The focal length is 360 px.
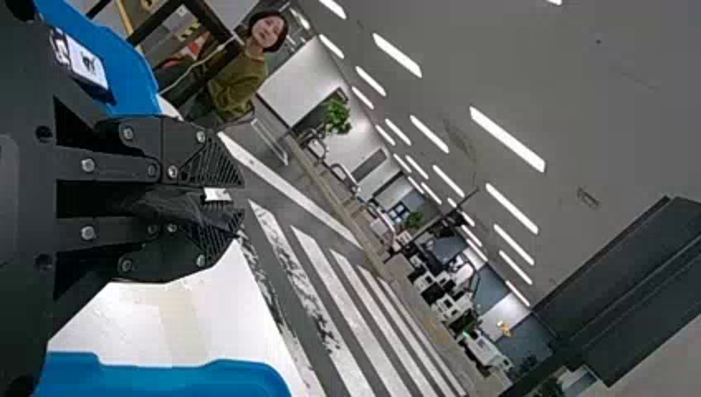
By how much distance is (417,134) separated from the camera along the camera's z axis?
22.991 ft

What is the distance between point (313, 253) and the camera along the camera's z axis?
3992 mm

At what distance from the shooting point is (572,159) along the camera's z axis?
3626mm

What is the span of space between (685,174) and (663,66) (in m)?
0.910

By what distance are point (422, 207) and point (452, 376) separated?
316.3 cm

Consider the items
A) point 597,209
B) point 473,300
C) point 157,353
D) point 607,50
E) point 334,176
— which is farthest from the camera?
point 473,300

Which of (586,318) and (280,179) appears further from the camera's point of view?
(280,179)

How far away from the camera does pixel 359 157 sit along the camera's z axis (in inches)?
282.61

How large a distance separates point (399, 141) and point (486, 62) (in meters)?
3.548

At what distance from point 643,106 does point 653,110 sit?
6.5 centimetres

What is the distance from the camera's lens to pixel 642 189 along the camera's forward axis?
9.950 ft

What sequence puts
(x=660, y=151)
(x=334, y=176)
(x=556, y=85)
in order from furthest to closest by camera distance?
(x=334, y=176) > (x=556, y=85) > (x=660, y=151)

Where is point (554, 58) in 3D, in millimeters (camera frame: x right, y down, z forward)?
(1557, -1084, 2792)

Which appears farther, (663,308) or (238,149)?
(238,149)

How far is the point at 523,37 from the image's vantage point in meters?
2.929

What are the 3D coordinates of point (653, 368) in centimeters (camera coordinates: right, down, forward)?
(143.7, 82.7, 172.0)

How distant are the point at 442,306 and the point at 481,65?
5941 mm

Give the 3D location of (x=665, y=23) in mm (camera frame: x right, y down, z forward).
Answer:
(1649, -923, 1904)

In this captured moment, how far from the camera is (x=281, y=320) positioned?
7.545ft

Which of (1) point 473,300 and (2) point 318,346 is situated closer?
(2) point 318,346

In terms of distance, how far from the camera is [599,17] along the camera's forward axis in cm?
220.1

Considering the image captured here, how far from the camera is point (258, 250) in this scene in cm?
277.2

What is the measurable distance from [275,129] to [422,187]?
3.159 metres
